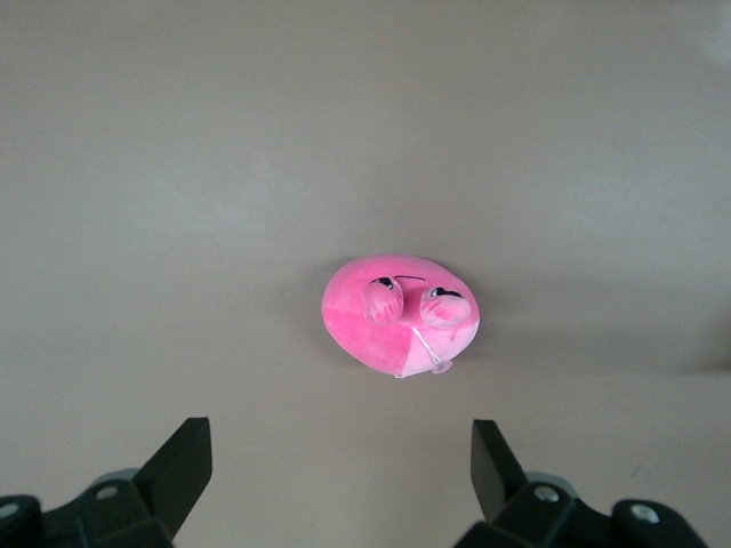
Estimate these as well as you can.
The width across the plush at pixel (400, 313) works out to 16.9 cm.
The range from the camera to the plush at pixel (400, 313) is 43.9 cm.
